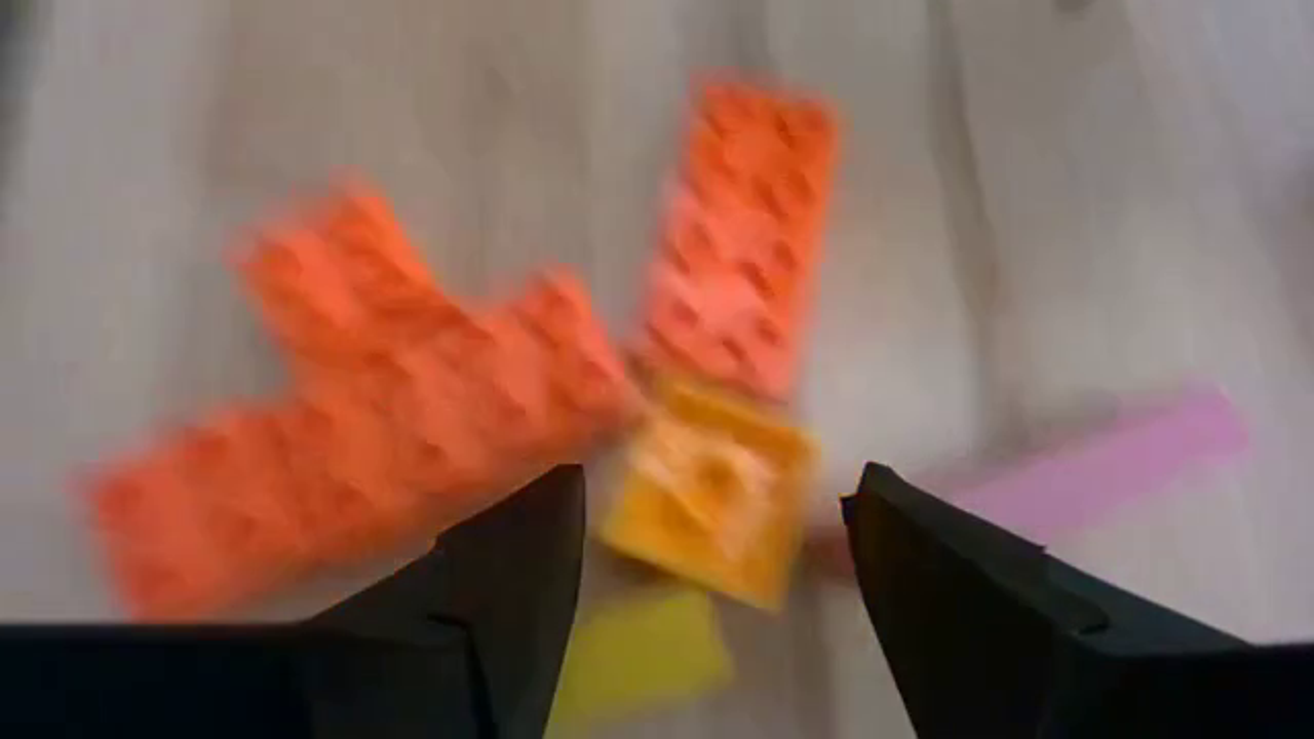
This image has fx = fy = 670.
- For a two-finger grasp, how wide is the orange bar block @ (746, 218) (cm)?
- About 2.9 centimeters, judging by the image.
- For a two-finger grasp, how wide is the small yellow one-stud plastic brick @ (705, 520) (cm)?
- About 3.1 centimeters, judging by the image.
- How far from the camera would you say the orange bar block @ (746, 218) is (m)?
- Maybe 0.131 meters.
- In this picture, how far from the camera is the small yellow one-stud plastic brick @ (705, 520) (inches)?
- About 4.5 inches.
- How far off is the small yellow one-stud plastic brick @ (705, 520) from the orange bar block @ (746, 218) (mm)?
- 59 millimeters or so.
